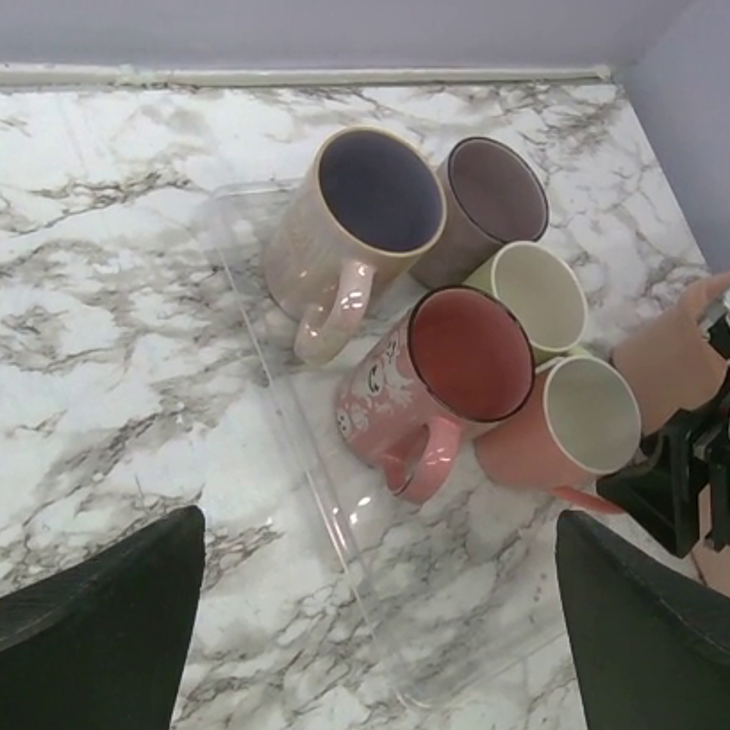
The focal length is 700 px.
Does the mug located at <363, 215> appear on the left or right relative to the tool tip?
Left.
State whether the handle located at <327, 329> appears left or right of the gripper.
Left.
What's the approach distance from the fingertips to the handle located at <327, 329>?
231 mm.
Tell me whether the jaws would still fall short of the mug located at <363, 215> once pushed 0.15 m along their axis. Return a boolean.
True
